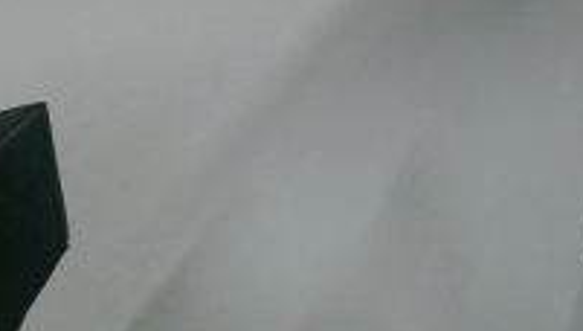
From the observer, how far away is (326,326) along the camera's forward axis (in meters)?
0.13

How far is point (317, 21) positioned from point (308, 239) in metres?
0.07

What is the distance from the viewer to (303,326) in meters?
0.13

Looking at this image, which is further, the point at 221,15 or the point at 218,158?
the point at 221,15

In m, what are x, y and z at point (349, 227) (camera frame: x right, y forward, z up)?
(0.013, 0.144, -0.014)

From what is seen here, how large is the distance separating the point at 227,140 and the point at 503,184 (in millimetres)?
68

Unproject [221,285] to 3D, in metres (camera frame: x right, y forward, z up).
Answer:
(-0.015, 0.136, -0.026)

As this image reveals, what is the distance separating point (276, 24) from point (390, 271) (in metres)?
0.08

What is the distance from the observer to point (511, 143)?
159mm

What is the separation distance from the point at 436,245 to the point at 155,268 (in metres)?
0.06

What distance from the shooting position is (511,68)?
173 mm

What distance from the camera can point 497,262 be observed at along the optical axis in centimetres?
14.1

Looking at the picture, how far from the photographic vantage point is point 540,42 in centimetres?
17.9

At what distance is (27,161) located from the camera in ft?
0.29

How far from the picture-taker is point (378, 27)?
18.0 cm

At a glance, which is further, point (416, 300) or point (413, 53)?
point (413, 53)

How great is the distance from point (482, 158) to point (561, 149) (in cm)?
2.1

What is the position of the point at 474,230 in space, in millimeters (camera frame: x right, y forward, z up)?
(42, 145, -15)

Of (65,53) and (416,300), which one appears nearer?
(416,300)

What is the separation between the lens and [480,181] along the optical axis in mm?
152

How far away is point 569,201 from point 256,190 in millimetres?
74
